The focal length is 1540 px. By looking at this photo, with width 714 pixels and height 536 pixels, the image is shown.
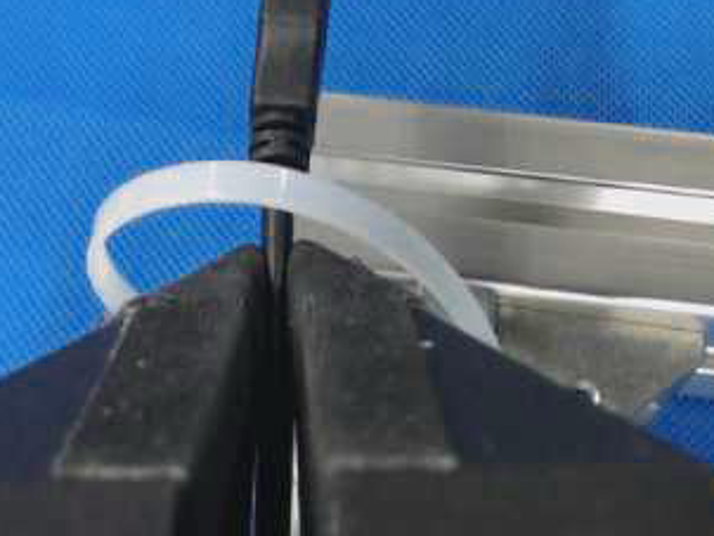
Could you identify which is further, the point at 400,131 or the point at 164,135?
the point at 164,135

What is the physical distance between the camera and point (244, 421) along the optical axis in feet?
0.435

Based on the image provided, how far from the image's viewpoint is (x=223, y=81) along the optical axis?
0.254 meters

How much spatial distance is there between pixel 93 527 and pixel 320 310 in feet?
0.145

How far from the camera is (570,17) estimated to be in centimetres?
26.7

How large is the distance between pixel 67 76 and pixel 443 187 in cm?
7.3

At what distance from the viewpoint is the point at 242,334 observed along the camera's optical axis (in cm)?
12.7

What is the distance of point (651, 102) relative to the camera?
26.0 centimetres

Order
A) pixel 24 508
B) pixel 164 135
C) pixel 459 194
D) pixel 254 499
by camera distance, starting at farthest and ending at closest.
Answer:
1. pixel 164 135
2. pixel 459 194
3. pixel 254 499
4. pixel 24 508

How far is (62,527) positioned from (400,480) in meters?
0.021

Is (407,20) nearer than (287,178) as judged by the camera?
No

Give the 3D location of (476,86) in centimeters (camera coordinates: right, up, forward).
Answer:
(2.0, 3.1, 25.8)

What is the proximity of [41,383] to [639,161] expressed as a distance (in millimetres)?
128

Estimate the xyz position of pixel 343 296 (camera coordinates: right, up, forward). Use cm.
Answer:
(-0.1, -0.2, 13.5)

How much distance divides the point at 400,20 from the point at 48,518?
0.613ft

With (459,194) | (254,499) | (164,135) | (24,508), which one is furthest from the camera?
(164,135)

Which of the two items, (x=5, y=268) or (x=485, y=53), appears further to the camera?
(x=485, y=53)

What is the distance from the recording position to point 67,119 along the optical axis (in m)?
0.248

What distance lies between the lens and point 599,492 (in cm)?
9.1

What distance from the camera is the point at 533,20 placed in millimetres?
266

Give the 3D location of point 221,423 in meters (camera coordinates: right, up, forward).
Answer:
(-0.010, -0.012, 0.116)

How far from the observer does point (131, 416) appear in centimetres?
10.4

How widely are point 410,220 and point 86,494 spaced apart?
0.411 feet
